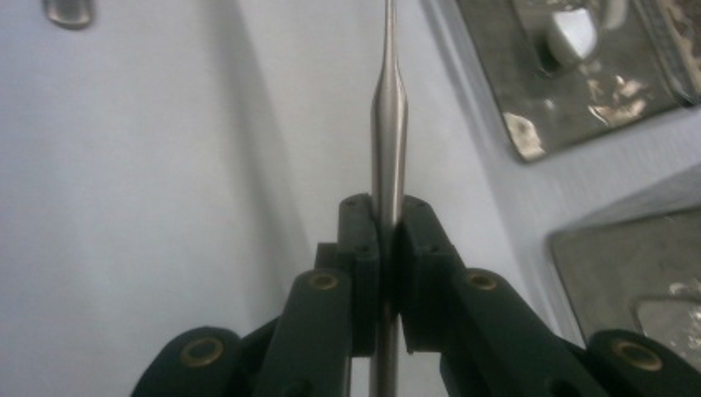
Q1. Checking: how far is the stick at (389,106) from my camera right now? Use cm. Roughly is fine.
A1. 8 cm

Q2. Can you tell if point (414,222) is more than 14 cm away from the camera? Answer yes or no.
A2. No

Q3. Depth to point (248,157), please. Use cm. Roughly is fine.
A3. 14 cm

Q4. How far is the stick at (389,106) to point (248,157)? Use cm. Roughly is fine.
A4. 7 cm

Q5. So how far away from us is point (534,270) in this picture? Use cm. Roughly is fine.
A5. 19 cm

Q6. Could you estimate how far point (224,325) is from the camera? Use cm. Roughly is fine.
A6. 12 cm

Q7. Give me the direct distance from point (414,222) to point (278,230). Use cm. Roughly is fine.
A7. 7 cm

